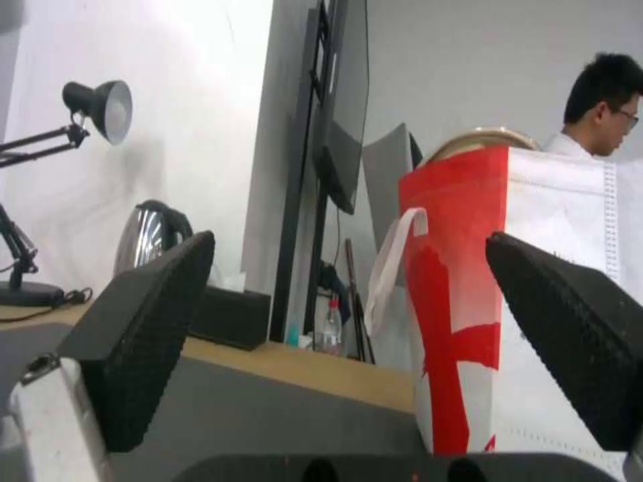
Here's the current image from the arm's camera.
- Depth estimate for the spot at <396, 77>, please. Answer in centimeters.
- about 279.9 centimeters
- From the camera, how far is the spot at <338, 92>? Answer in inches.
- about 34.6 inches
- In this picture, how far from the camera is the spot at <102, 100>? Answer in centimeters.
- about 77.3 centimeters
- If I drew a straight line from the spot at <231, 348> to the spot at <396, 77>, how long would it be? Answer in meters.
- about 2.541 meters
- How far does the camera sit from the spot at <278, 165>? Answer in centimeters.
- about 110.7 centimeters
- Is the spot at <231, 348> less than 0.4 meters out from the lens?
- no
